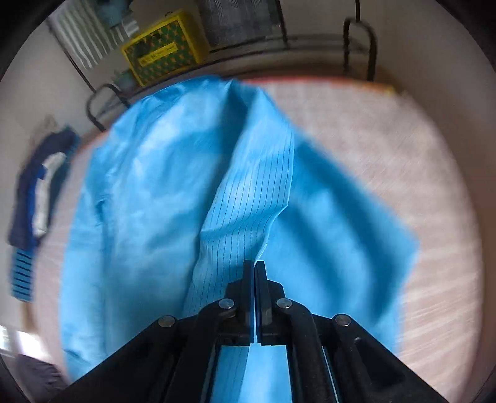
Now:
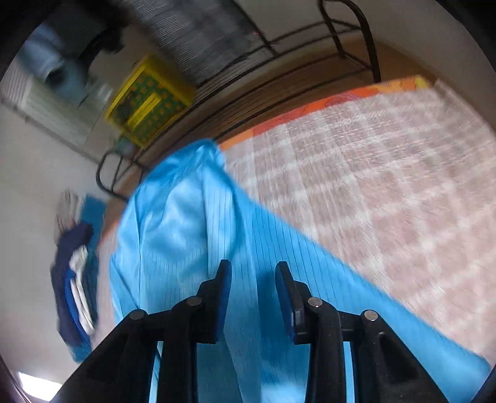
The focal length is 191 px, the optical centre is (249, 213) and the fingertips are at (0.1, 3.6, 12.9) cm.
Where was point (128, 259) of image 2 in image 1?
[115, 150]
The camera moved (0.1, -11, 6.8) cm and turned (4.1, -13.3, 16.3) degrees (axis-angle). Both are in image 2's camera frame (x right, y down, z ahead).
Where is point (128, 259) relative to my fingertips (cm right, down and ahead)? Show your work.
Same point in image 1: (115, 150)
Lens distortion: too large to triangulate
Depth ≈ 24.9 cm
Right of the camera ≈ -19.1 cm
Down from the camera ≈ 7.1 cm
From the fingertips = (right, down, depth) - fingertips = (-19.1, 7.1, 24.9) - (0.1, 3.6, 12.9) = (-19.2, 3.5, 12.0) cm
Would the fingertips close on that exact spot? no
